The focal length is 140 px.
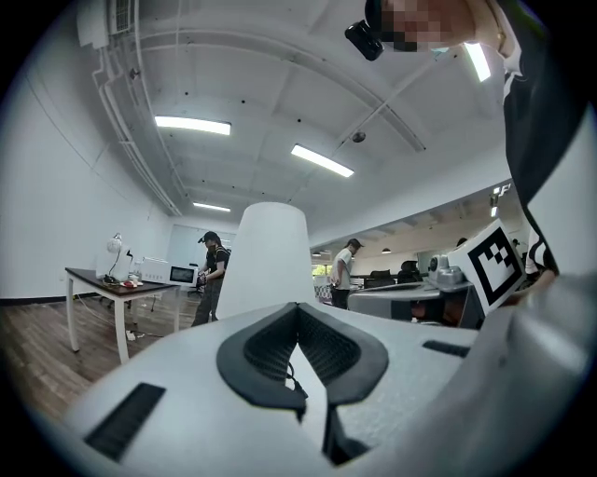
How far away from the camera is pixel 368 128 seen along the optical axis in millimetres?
1978

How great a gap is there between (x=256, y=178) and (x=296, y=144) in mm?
2356

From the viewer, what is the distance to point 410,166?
7.412 feet

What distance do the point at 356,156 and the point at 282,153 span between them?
1.64 meters

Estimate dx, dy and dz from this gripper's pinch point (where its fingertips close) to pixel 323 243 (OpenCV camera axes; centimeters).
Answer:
(86.1, 20.0, 475.1)

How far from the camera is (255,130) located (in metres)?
2.27

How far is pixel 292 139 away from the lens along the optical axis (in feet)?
8.13

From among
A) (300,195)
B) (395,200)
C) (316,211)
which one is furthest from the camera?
(316,211)

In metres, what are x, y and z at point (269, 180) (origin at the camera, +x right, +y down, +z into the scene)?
(-0.843, -1.626, 3.862)

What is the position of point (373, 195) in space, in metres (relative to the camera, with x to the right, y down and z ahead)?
(1.858, -1.022, 3.168)

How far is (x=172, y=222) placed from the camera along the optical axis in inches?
156.71

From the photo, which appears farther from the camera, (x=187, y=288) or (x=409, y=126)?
(x=187, y=288)

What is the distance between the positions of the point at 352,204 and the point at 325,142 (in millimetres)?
1935

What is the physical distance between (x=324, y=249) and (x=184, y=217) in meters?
5.29

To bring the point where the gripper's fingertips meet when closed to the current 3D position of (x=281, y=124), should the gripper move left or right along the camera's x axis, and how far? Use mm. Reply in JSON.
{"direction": "left", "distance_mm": 317}

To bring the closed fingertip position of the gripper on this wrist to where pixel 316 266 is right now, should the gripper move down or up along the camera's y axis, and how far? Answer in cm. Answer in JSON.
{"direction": "down", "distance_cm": 105.8}

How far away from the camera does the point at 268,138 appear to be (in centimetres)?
246.1

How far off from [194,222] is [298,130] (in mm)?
4570

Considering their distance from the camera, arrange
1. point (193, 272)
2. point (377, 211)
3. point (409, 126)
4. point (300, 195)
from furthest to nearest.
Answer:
point (300, 195) > point (377, 211) > point (409, 126) > point (193, 272)

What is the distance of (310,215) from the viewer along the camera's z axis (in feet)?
18.64

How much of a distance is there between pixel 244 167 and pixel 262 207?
12.516 ft

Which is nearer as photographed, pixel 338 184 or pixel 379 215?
pixel 379 215

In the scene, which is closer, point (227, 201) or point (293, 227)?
point (293, 227)

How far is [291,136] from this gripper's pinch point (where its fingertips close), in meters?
3.05

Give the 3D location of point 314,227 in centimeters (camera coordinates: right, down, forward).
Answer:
(62.9, -33.0, 533.4)

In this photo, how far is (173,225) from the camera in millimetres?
4019

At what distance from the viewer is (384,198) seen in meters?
2.87
